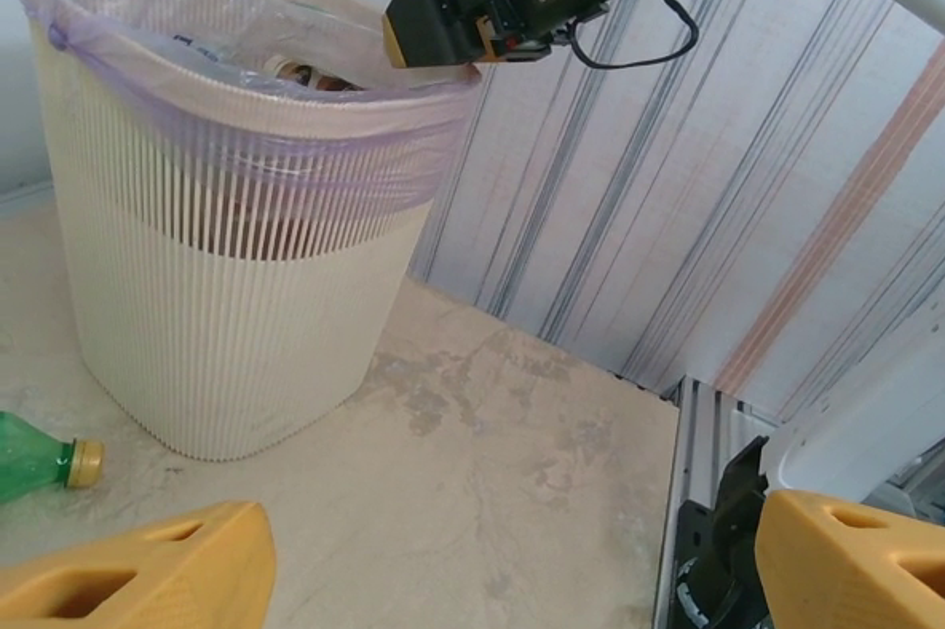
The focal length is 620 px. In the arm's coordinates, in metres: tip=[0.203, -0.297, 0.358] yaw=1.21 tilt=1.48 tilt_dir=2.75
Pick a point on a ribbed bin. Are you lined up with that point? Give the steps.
Ribbed bin: at (243, 222)
Where the gripper would land, going straight down: below the picture
Gap right in the picture ≈ -0.119 m
Gap up in the picture ≈ 0.250 m
Picture right, in the arm's axes = (cos(yaw), sin(yaw)) = (cos(1.21), sin(1.21)) = (0.353, 0.936)
Picture up, in the arm's axes = (-sin(yaw), cos(yaw)) = (-0.936, 0.353)
Move = gap right * picture right + gap up * picture up = -0.119 * (0.353, 0.936) + 0.250 * (-0.936, 0.353) = (-0.276, -0.023) m
Goal = tip + move = (0.203, -0.297) + (-0.276, -0.023) = (-0.073, -0.320) m
Length of the move = sqrt((-0.276)^2 + (-0.023)^2) = 0.277 m
Lined up (within 0.02 m)? 0.277 >= 0.02, so no
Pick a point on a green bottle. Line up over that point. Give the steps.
Green bottle: at (37, 458)
Where the gripper would land, going straight down: below the picture
Gap right in the picture ≈ -0.216 m
Gap up in the picture ≈ 0.211 m
Picture right, in the arm's axes = (cos(yaw), sin(yaw)) = (cos(1.21), sin(1.21)) = (0.353, 0.936)
Picture up, in the arm's axes = (-sin(yaw), cos(yaw)) = (-0.936, 0.353)
Move = gap right * picture right + gap up * picture up = -0.216 * (0.353, 0.936) + 0.211 * (-0.936, 0.353) = (-0.274, -0.128) m
Goal = tip + move = (0.203, -0.297) + (-0.274, -0.128) = (-0.071, -0.425) m
Length of the move = sqrt((-0.274)^2 + (-0.128)^2) = 0.302 m
Lined up to begin with (within 0.02 m)? 0.302 >= 0.02, so no
